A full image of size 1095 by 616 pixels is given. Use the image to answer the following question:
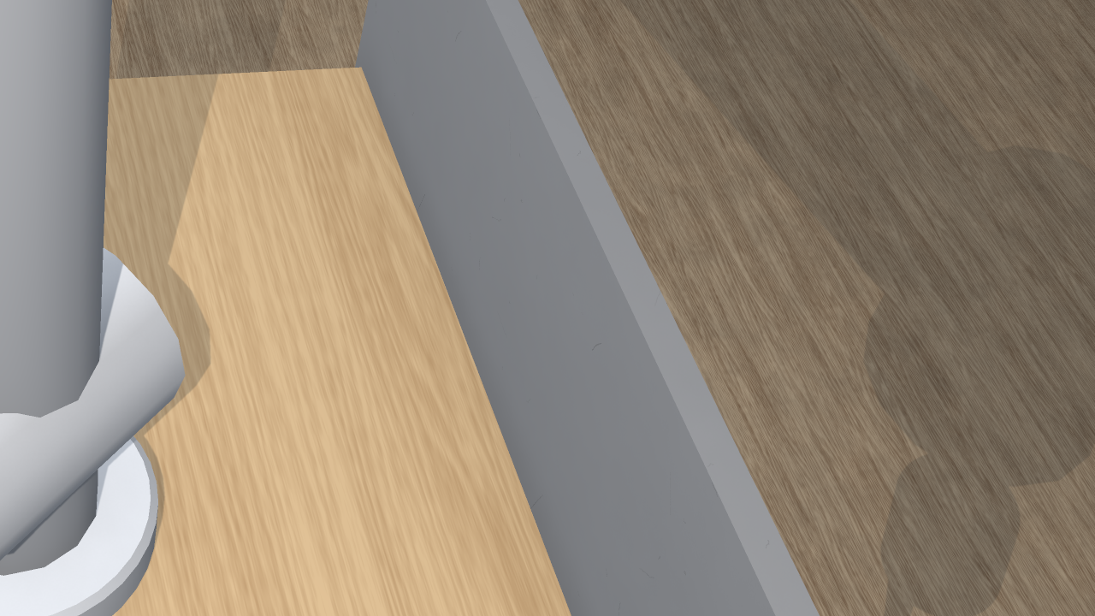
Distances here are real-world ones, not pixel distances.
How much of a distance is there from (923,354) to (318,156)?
117.8cm

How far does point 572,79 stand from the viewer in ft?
6.75

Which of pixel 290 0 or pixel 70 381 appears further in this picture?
pixel 290 0

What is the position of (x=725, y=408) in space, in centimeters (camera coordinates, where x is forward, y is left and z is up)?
(173.1, -22.7, -12.9)

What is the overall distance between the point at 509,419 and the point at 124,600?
244 mm

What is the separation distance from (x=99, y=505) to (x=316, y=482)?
127mm

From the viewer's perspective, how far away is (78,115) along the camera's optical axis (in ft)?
1.49

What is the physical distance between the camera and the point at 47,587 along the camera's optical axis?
0.66m

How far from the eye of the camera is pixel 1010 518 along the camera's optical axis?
174.0 centimetres

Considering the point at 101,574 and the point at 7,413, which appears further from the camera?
the point at 101,574

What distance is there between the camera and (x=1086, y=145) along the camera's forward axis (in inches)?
90.45

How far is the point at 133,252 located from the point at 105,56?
0.41 m

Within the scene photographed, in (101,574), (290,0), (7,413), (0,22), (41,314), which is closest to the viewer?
(0,22)

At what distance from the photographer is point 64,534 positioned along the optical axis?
66.2 cm

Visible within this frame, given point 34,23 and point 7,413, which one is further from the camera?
point 7,413

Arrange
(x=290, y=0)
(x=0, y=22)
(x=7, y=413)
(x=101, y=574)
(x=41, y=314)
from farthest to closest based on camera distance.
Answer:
(x=290, y=0) → (x=101, y=574) → (x=7, y=413) → (x=41, y=314) → (x=0, y=22)

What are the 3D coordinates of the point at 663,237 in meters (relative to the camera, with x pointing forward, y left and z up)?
(1.895, -0.162, 0.099)

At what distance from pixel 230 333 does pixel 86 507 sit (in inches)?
7.16

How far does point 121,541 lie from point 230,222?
0.857 ft

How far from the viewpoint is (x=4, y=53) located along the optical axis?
16.20 inches

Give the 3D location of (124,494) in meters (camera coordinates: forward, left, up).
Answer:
(0.705, 0.220, -0.097)

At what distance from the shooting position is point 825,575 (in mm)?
1611

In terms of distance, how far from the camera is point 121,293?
0.61 meters
